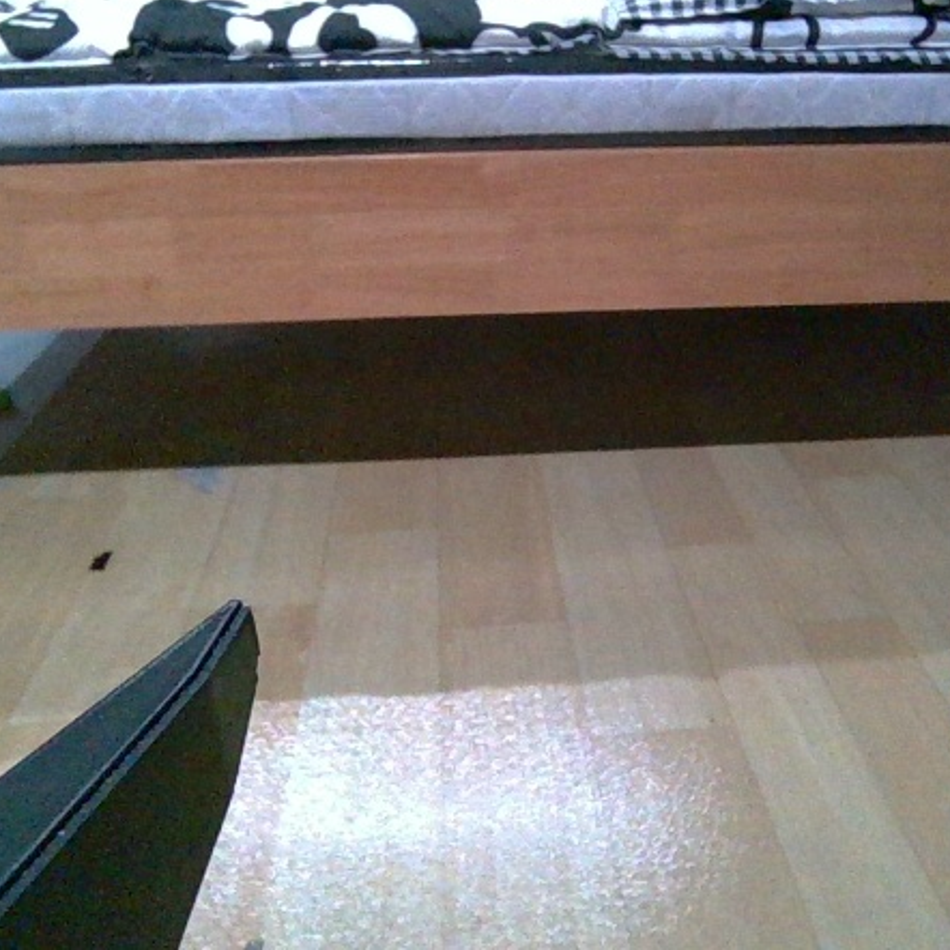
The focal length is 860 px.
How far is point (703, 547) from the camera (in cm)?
100.5
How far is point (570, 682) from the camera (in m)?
0.831
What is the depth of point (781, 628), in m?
0.890
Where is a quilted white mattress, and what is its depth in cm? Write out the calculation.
Location: (643, 102)
Opposite edges: (530, 76), (531, 136)
Size in the image = sqrt((531 - 530)**2 + (136 - 76)**2) = 60 px
Real size ~ 5.6 cm
Distance = focal length * real size / size in the image = 860 * 5.6 / 60 = 80.3 cm
